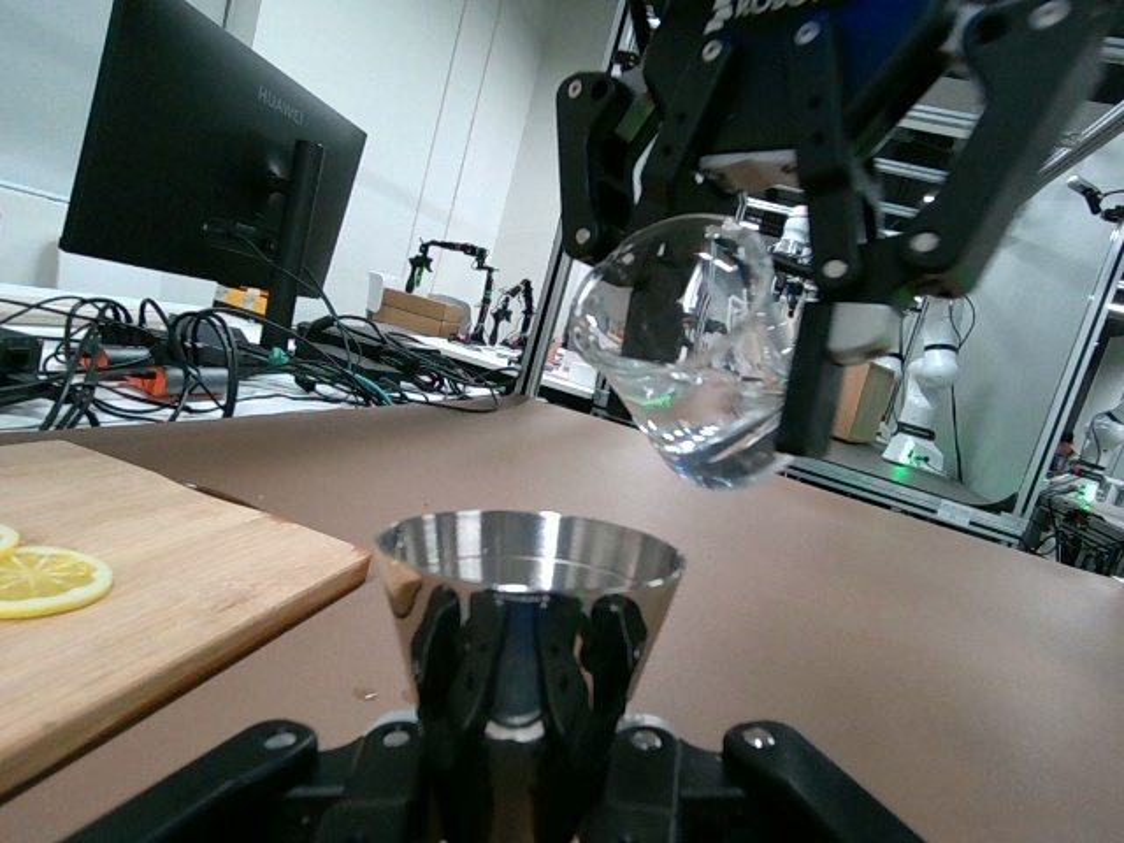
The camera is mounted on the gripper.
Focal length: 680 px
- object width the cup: 74mm
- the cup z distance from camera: 194mm
